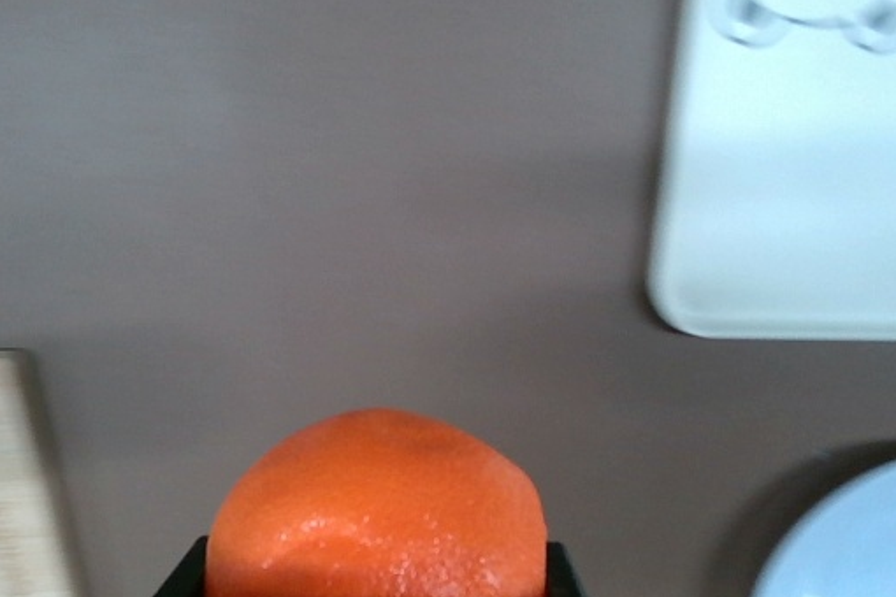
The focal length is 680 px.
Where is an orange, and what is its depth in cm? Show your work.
Pixel: (376, 550)
Edges: (206, 578), (543, 578)
Size in pixels = 543 - 206 = 337 px
Real size ~ 6.6 cm
Depth = focal length * real size / size in pixels = 680 * 6.6 / 337 = 13.3 cm
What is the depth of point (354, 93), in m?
0.348
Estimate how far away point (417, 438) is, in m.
0.145
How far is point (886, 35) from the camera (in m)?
0.352
